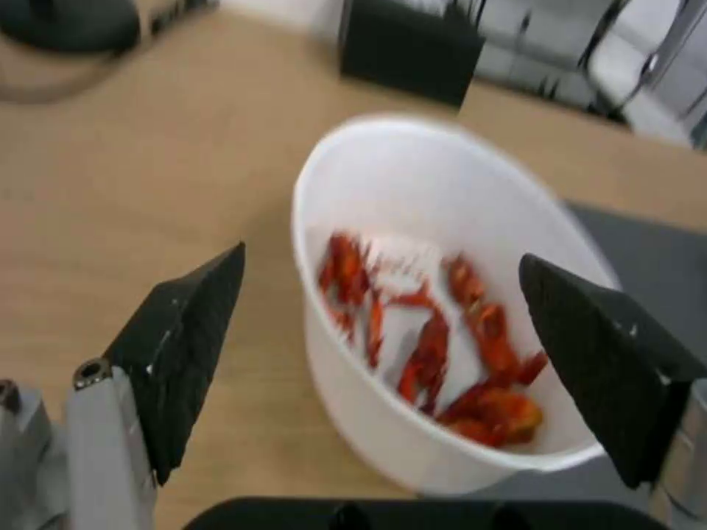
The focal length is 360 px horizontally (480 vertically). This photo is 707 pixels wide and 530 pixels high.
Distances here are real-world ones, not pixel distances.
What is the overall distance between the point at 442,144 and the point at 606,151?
22.54 inches

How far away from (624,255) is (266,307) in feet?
1.601

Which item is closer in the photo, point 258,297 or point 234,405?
point 234,405

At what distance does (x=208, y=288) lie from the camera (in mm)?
101

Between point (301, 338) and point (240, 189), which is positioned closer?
point (301, 338)

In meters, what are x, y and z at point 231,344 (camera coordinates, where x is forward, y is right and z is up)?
(0.275, -0.094, -0.045)

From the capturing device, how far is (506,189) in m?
0.316

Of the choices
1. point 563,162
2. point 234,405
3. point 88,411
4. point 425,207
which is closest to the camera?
point 88,411

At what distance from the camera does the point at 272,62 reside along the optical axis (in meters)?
0.556

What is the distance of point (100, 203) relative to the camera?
1.049 feet

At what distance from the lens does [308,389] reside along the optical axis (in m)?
0.271

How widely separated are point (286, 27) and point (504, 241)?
0.495 m

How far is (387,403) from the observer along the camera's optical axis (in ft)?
0.559

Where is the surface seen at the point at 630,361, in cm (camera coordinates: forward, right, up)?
(7.9, 6.2, -1.6)

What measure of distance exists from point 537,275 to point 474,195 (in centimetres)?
22.5

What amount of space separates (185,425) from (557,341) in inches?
4.13

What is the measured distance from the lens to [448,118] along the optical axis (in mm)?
584

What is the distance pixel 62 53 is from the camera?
41.7 cm

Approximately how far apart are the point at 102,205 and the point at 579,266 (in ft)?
1.338

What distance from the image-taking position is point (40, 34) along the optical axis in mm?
404

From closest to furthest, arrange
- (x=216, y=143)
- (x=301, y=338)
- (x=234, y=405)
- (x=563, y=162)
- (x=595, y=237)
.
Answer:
(x=234, y=405) → (x=301, y=338) → (x=216, y=143) → (x=595, y=237) → (x=563, y=162)

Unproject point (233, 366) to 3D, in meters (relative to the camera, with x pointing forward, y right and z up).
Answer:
(0.266, -0.089, -0.056)
